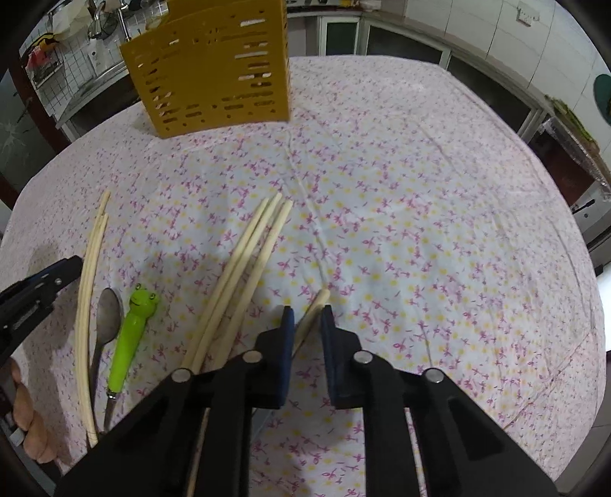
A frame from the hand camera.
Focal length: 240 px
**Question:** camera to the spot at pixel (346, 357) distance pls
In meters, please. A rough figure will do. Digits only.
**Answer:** 0.08

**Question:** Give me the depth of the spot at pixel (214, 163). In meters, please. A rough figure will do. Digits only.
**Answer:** 0.18

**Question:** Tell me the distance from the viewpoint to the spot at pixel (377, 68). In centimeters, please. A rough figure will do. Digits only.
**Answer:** 28

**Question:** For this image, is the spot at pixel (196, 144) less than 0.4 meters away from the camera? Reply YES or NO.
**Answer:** YES

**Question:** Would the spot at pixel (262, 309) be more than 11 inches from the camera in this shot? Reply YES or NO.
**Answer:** NO

